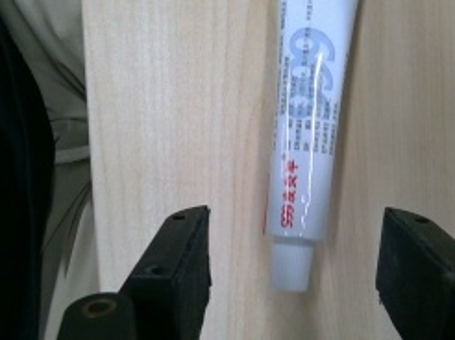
<question>A vertical line starts at the photo's centre and slides sideways. To cross the white tube before reaching a side edge, which way should it slide, left or right? Return JSON.</question>
<answer>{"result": "right"}</answer>
<question>Which side of the white tube would you tap to send it toward the middle of the picture, left or right? Return JSON.</question>
<answer>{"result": "right"}</answer>
<question>Trimming the picture strip by strip from its bottom, does the white tube survive longer than the white lid? Return JSON.</question>
<answer>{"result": "yes"}</answer>
<question>Suppose the image is a map with north at the top. Is the white tube north of the white lid? Return JSON.</question>
<answer>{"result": "yes"}</answer>
